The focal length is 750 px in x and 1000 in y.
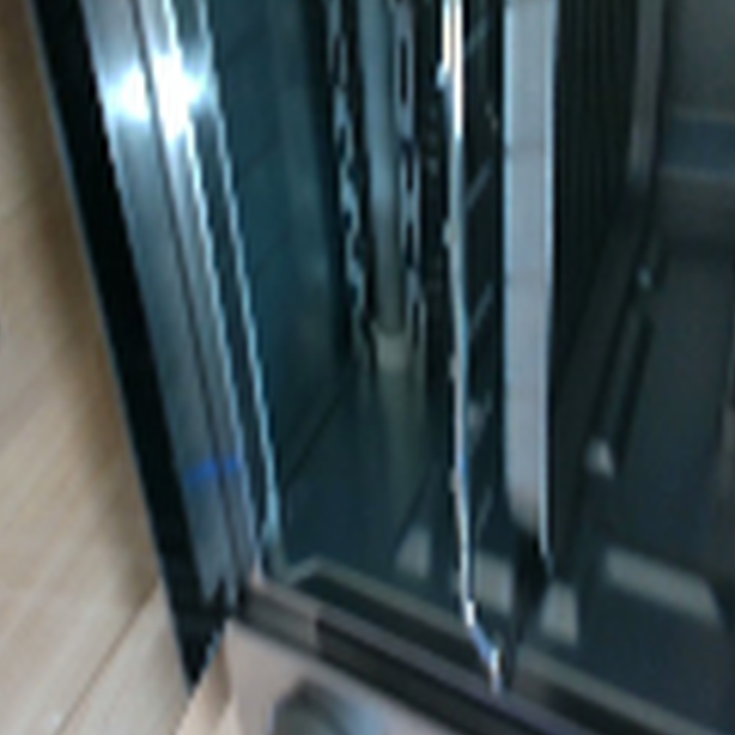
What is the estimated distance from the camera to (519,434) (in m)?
0.19

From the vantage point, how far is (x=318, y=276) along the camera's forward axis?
259 mm

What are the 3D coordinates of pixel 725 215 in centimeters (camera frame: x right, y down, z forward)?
(15.4, -4.9, 32.6)

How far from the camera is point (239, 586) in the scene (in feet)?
0.77

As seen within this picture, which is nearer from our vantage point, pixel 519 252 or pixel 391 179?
pixel 519 252

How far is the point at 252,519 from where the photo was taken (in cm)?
23.0

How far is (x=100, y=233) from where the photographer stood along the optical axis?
0.18 metres

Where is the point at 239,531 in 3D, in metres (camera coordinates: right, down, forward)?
(-0.039, 0.038, 0.229)

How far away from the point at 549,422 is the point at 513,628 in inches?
1.91

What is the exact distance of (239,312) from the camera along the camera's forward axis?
0.710 feet

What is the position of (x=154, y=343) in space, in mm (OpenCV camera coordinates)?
(-53, -5, 188)

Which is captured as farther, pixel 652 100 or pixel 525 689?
pixel 652 100

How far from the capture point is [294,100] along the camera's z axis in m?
0.23

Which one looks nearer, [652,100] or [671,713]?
[671,713]

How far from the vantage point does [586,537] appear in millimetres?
228

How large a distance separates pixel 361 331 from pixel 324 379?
23mm

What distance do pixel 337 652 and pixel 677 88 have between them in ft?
0.79

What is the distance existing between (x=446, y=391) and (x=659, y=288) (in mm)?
97

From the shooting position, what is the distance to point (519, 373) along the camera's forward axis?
0.19 m

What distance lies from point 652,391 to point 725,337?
0.04 meters

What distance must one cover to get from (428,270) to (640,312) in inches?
3.52
